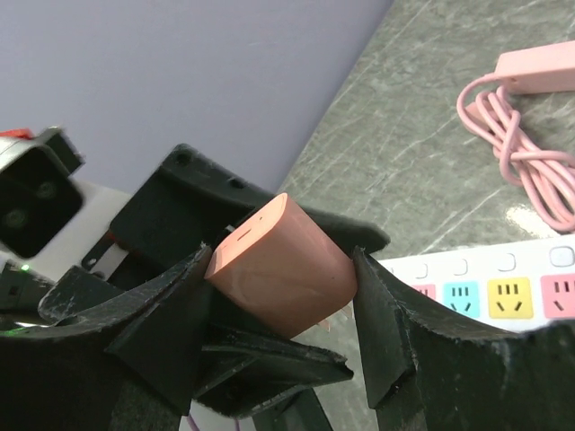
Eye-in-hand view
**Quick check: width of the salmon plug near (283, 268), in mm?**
~48 mm.

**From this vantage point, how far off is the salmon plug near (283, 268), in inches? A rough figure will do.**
~5 in.

